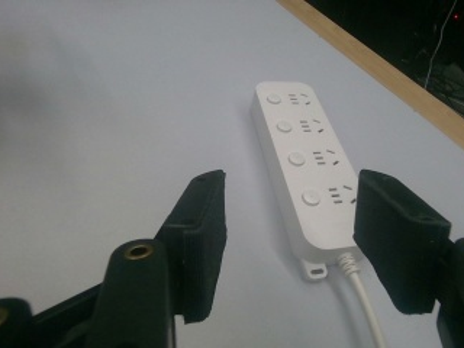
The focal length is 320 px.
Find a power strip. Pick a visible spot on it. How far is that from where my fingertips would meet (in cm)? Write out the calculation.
Where the fingertips would meet: at (282, 192), depth: about 11.2 cm
Power strip: at (312, 174), depth: about 27.1 cm
Forward = object depth - fingertip depth = 27.1 - 11.2 = 15.9 cm
Right of the fingertips: about 3.8 cm
Down from the fingertips: about -0.6 cm
Straight-line distance = sqrt(forward^2 + right^2 + down^2) = sqrt(15.9^2 + 3.8^2 + (-0.6)^2) = 16.4 cm
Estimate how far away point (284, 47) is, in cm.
46.7
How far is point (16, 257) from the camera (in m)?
0.215
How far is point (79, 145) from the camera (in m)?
0.285
